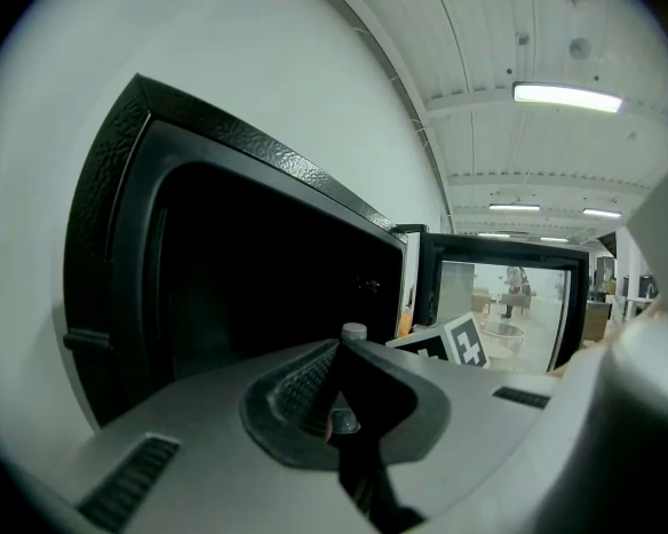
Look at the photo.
[request] The spot at column 362, row 102 is how far from the camera (cm)?
[reply] 74.2 cm
[request] What's the 3D distance the spot at column 439, row 224 to the spot at column 384, row 197 (cm)?
[reply] 302.9 cm
[request] How much farther off is the spot at column 460, row 173 than the spot at column 384, row 197 (cm)?
[reply] 156.7 cm
[request] When you look at this picture and think about how far things are from the camera, which would you say is nearer, the spot at column 439, row 224 or the spot at column 430, row 223?
[reply] the spot at column 430, row 223
[request] From where this photo was taken, how far away is the spot at column 397, row 116 (cm)?
[reply] 116.5 cm
